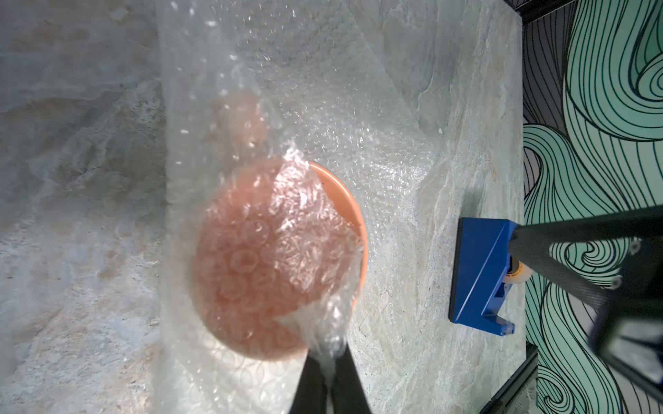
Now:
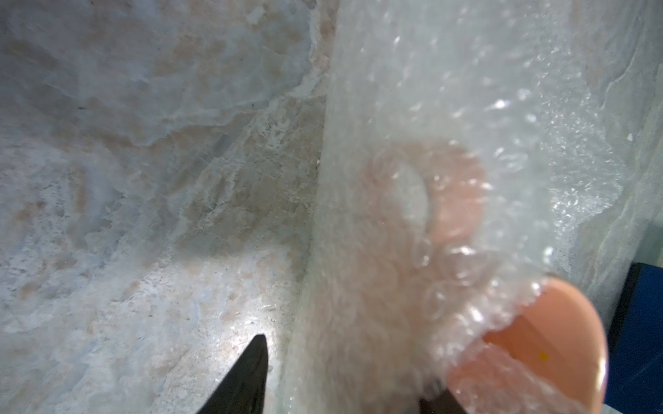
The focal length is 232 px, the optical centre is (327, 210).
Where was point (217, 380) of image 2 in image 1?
[97, 338]
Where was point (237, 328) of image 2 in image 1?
[117, 285]
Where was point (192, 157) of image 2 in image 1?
[57, 126]
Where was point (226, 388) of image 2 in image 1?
on the gripper
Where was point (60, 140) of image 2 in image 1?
out of view
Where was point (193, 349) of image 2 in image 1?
[66, 309]
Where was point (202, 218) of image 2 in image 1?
[71, 181]
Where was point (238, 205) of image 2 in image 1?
[111, 170]
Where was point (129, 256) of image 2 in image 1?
out of view
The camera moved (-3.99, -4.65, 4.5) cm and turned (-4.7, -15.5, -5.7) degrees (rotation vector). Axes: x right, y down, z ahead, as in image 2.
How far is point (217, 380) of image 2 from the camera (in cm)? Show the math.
Match in image 1: (97, 338)
Lens distortion: small, but non-square pixels can throw off triangulation
Depth ≈ 13.8 cm
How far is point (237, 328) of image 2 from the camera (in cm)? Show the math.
Match in image 1: (117, 285)
Lens distortion: small, but non-square pixels can throw off triangulation
Depth ≈ 13.8 cm
